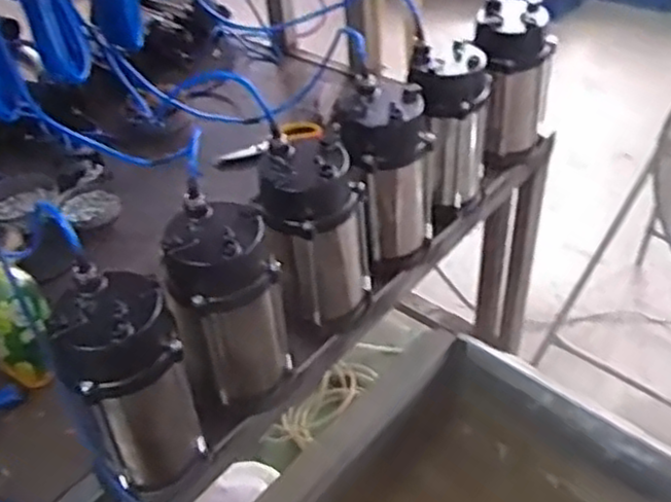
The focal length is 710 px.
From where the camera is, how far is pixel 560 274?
2141mm

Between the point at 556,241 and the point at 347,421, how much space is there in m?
1.540

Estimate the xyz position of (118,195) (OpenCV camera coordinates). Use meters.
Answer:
(-0.371, -0.094, 1.223)

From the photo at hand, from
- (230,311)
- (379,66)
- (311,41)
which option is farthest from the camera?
(311,41)

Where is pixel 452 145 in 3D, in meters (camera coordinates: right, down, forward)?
(0.175, -0.158, 1.070)

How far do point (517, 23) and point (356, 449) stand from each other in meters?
0.676

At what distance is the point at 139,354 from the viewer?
2.307 feet

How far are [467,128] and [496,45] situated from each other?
0.513ft

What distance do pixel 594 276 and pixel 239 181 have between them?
3.762ft

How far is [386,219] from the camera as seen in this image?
3.332 ft

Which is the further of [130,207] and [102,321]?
[130,207]

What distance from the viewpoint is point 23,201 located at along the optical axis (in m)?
1.214

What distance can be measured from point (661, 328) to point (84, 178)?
4.772 ft

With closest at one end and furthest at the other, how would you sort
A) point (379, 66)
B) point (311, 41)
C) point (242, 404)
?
1. point (242, 404)
2. point (379, 66)
3. point (311, 41)

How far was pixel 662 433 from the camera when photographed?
166.5cm

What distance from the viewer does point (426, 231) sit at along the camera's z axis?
105.9 cm

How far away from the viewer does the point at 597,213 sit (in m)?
2.269

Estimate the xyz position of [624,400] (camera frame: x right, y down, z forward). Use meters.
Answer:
(0.706, 0.366, 1.748)

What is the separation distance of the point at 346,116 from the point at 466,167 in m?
0.238

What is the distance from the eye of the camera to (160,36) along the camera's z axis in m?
1.535

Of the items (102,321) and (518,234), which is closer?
(102,321)

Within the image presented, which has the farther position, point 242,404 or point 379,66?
point 379,66

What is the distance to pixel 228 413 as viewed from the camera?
34.32 inches
